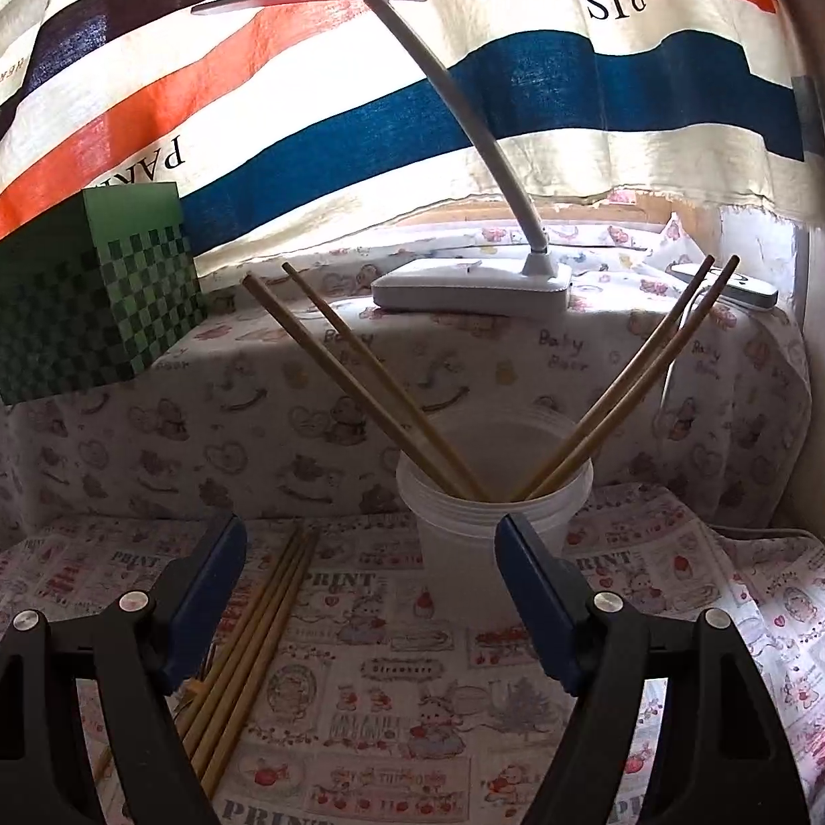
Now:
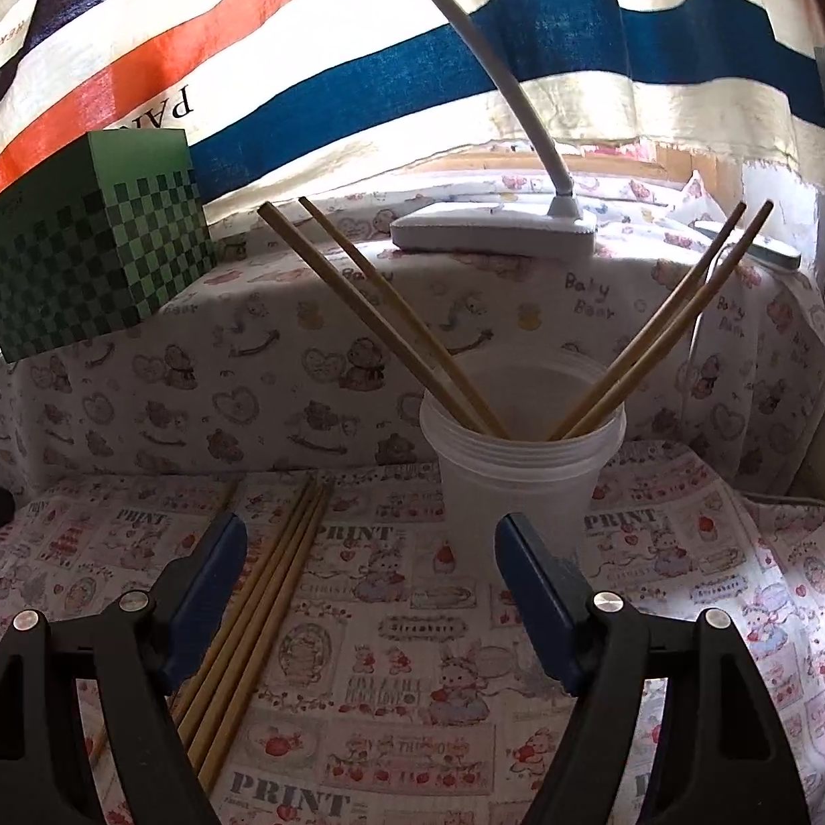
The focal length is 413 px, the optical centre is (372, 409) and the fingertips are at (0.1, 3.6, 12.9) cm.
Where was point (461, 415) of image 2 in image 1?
[436, 476]
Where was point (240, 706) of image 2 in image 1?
[232, 739]
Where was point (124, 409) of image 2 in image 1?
[119, 456]
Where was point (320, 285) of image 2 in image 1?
[301, 349]
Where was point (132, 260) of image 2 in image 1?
[126, 316]
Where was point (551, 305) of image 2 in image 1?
[525, 362]
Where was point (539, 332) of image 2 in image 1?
[514, 387]
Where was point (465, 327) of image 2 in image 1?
[443, 385]
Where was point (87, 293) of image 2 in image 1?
[83, 346]
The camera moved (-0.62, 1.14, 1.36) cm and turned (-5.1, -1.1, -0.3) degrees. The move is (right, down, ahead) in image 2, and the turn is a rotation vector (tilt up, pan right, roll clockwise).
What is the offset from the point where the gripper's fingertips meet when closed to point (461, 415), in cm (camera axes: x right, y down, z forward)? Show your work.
In image 1: (436, 476)
Lens distortion: small
Corrected for the turn = (436, 476) rotated by (5.1, 1.1, 0.3) degrees = (443, 439)
Disparity in y = 439 - 415 = 24 px
Pixels from centre = 439 - 409 = 30 px
Depth = (focal length * move down - pixels from centre * move ahead) / disparity = (413 * 1.14 - 30 * 1.36) / 24 = (470.82 - 40.8) / 24 = 430.02 / 24 = 17.9 cm
Right of the camera = (x - centre x) * depth / focal length = (461 - 372) * 17.9 / 413 = 3.9 cm
Down from the camera = (y - centre y) * depth / focal length = (415 - 409) * 17.9 / 413 = 0.3 cm
Offset = (right, down, depth) - fingertips = (3.9, 0.3, 17.9) - (0.1, 3.6, 12.9) = (3.8, -3.3, 5.0) cm
Between the fingers? no
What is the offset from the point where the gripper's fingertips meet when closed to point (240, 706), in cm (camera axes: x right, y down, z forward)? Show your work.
In image 1: (232, 739)
Lens distortion: too large to triangulate
Depth by eye ~ 15.3 cm
Right of the camera ~ -6.3 cm
Down from the camera ~ 14.3 cm
Offset = (right, down, depth) - fingertips = (-6.3, 14.3, 15.3) - (0.1, 3.6, 12.9) = (-6.4, 10.7, 2.4) cm
Between the fingers? no
